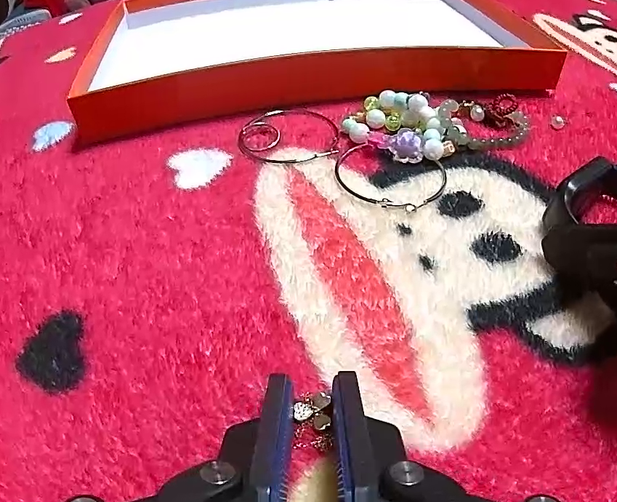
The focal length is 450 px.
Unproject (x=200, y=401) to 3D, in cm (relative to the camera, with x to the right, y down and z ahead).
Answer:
(-3.3, 4.5, 12.6)

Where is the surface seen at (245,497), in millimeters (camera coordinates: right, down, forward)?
(-11, 43, 70)

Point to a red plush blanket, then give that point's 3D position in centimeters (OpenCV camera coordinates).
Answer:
[96,272], at (-8.4, 0.8, 16.2)

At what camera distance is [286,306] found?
149 mm

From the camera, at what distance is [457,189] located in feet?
0.609

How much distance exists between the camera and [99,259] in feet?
0.547

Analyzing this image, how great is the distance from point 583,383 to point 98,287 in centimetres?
17.7

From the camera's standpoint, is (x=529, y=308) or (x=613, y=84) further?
(x=613, y=84)

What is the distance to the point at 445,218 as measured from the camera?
6.83 inches

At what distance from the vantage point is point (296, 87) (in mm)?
225

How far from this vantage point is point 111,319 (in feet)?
0.485

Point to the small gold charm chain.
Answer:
(312, 412)

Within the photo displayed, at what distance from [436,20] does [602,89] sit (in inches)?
5.79

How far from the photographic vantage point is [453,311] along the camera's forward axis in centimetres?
14.5

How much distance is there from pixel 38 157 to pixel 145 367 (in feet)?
0.540

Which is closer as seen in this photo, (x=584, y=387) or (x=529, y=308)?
(x=584, y=387)

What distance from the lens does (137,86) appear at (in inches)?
8.03

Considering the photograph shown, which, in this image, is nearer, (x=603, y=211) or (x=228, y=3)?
(x=603, y=211)

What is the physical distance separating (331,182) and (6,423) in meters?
0.160
